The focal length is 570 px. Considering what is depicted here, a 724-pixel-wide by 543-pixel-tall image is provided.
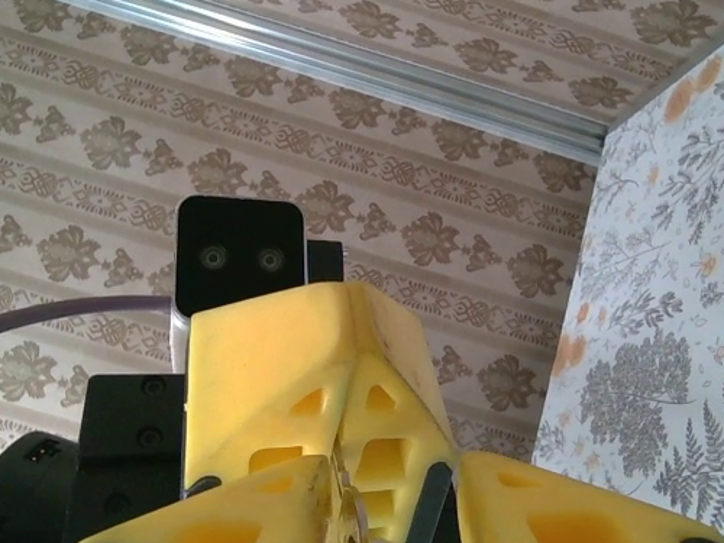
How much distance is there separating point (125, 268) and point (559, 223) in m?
0.53

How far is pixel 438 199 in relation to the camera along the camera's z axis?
0.70m

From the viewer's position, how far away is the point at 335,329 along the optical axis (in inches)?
3.64

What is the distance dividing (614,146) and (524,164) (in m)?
0.13

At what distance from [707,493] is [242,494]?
328 millimetres

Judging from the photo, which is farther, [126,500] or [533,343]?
[533,343]

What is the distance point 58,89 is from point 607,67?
0.64 metres

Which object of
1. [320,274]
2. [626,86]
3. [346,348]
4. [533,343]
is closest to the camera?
[346,348]

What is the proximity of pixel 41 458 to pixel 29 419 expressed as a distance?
1.701ft

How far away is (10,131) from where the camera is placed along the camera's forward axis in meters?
0.69

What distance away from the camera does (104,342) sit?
26.10 inches

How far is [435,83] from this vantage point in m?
0.69

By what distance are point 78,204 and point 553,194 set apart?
22.94 inches

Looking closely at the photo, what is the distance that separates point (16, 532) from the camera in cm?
19.3

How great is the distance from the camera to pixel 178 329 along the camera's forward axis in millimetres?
180

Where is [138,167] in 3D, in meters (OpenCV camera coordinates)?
(-0.271, -0.127, 0.694)

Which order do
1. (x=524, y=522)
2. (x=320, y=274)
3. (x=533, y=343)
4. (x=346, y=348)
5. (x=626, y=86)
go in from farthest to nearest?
(x=533, y=343) → (x=626, y=86) → (x=320, y=274) → (x=346, y=348) → (x=524, y=522)

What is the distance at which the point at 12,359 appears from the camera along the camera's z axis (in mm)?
658

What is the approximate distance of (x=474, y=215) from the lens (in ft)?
2.30

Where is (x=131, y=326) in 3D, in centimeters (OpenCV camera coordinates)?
(-26.7, 6.3, 66.6)

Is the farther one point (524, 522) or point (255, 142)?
point (255, 142)

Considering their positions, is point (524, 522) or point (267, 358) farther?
point (267, 358)

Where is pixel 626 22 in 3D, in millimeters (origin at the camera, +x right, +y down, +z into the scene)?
(244, -230, 503)
